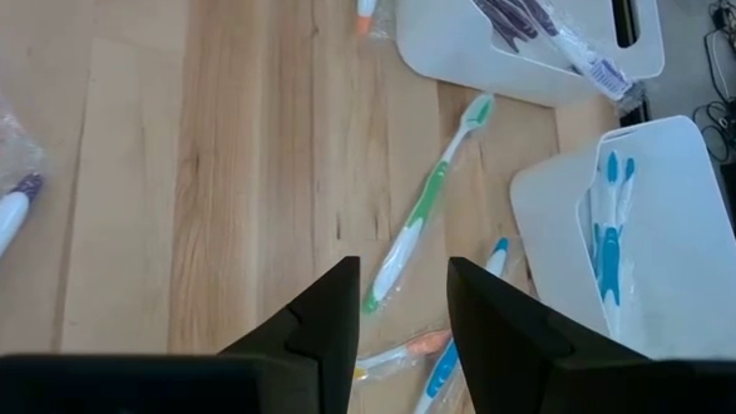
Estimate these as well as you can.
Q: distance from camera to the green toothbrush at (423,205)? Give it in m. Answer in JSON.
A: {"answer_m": 0.282}
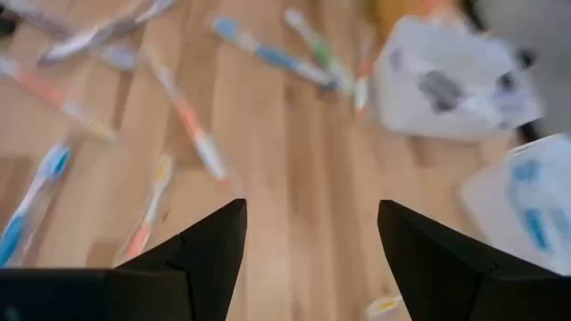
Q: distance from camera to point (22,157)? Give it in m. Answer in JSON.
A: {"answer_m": 0.260}
